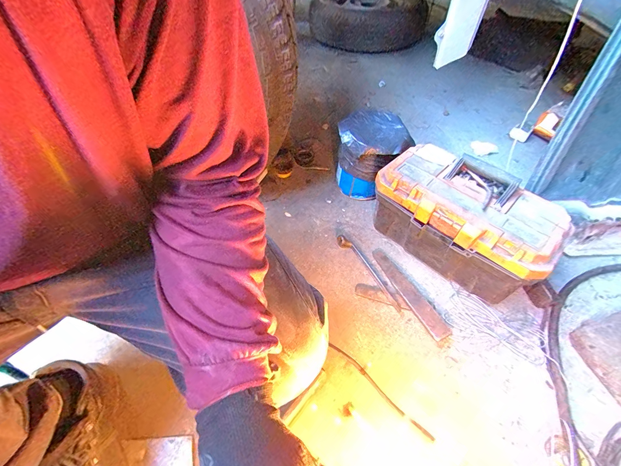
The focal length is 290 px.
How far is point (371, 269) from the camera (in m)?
0.72
